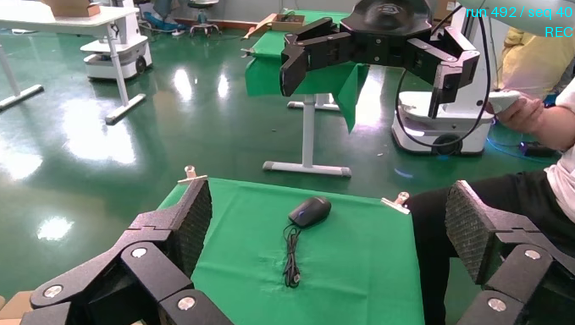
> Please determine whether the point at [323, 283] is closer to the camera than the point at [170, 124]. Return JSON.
{"value": true}
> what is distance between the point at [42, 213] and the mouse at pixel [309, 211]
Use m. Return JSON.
{"value_m": 1.8}
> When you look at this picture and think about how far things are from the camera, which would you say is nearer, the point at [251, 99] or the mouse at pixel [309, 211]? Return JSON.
{"value": "mouse at pixel [309, 211]"}
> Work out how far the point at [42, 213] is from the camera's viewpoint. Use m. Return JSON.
{"value_m": 2.0}
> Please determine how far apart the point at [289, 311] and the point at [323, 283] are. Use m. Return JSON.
{"value_m": 0.1}
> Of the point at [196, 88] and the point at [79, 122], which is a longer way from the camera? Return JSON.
{"value": "point at [196, 88]"}
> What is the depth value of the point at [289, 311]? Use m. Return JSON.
{"value_m": 0.6}
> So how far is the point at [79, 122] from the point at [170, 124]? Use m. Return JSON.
{"value_m": 0.7}
